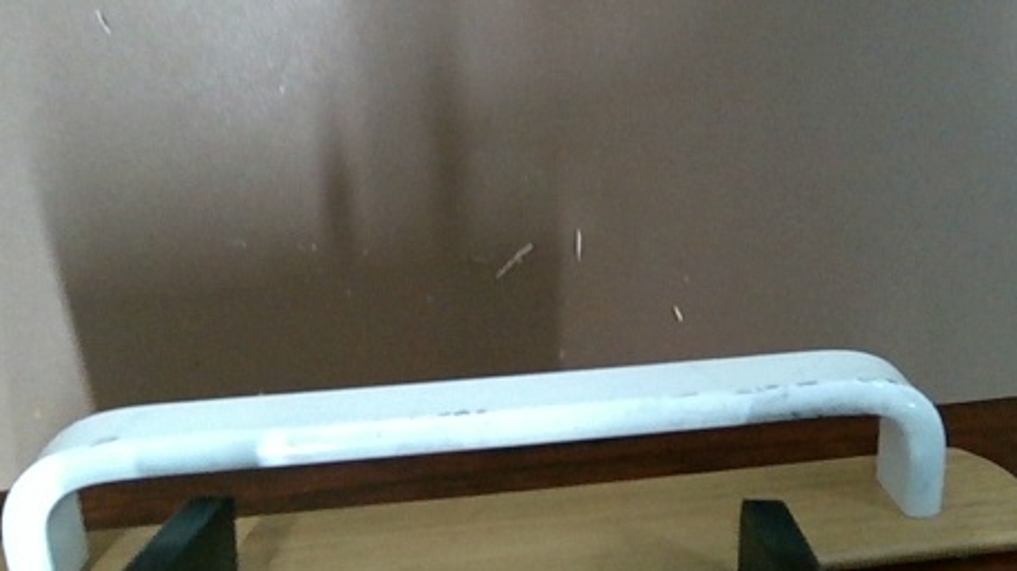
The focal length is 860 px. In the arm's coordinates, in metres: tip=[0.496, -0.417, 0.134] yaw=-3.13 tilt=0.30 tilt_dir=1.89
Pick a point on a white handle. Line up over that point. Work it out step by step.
White handle: pixel (490, 417)
Going straight down, the gripper lands at: (472, 233)
Error right in the picture ≈ 0.001 m
Error up in the picture ≈ 0.028 m (as if seen from straight overhead; perspective puts the point's pixel below the landing spot)
Picture right, in the arm's axes = (cos(yaw), sin(yaw)) = (cos(-3.13), sin(-3.13)) = (-1.000, -0.012)
Picture up, in the arm's axes = (-sin(yaw), cos(yaw)) = (0.012, -1.000)
Move = error right · picture right + error up · picture up = 0.001 · (-1.000, -0.012) + 0.028 · (0.012, -1.000) = (-0.001, -0.028) m
Goal = tip + move = (0.496, -0.417) + (-0.001, -0.028) = (0.495, -0.445) m
Length of the move = √((-0.001)² + (-0.028)²) = 0.028 m
Already lined up (within 0.02 m)? 0.028 ≥ 0.02, so no
